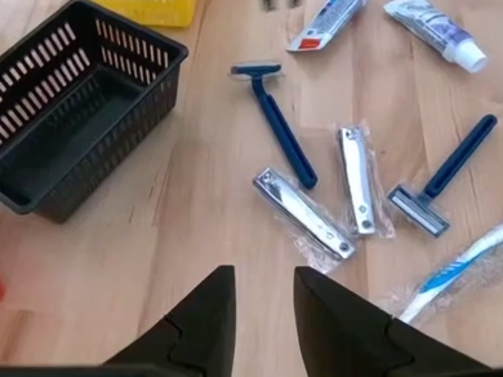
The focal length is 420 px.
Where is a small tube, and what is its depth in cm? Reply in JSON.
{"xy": [412, 10], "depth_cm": 35.2}
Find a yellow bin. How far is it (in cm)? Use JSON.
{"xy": [154, 0], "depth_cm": 34.5}
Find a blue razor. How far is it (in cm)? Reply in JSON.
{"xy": [257, 71], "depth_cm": 32.9}
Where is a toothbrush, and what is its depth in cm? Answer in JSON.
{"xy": [435, 287], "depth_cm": 24.7}
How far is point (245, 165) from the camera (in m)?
0.305
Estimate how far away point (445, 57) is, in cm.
33.3
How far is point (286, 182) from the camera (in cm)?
28.5
